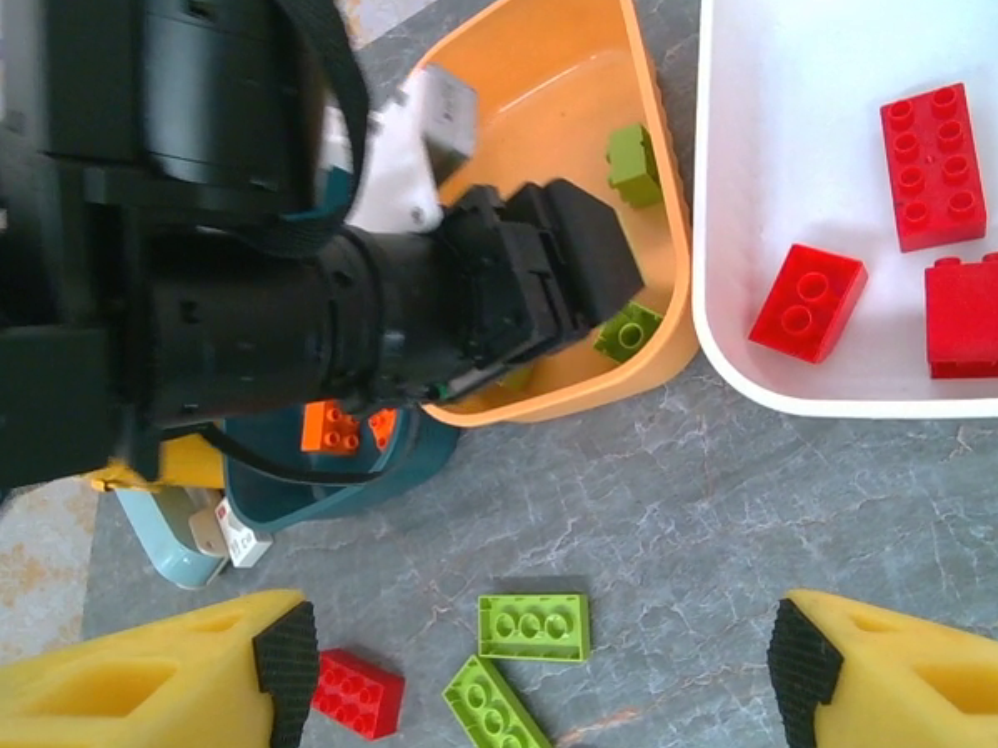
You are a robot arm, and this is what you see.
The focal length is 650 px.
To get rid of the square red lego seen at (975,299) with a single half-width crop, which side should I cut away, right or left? right
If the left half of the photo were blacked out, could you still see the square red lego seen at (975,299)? yes
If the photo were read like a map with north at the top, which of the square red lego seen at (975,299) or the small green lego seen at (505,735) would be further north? the square red lego
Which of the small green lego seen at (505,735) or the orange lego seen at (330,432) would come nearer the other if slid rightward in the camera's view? the orange lego
